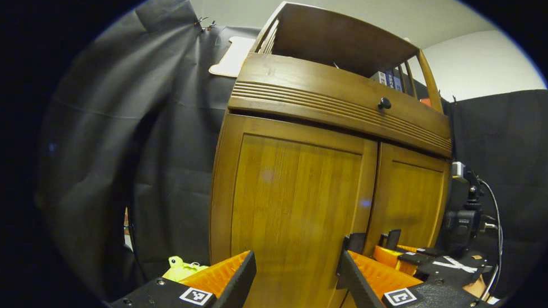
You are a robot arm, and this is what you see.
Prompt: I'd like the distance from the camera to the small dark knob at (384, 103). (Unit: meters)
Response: 0.279 m.

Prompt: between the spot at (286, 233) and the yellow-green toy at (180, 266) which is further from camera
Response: The yellow-green toy at (180, 266).

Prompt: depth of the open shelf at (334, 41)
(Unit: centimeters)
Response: 55.8 cm.

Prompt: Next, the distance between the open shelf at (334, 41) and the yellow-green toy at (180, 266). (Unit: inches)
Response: 38.7 in.

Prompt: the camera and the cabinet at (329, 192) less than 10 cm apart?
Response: No.

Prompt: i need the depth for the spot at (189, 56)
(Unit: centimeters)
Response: 63.6 cm.

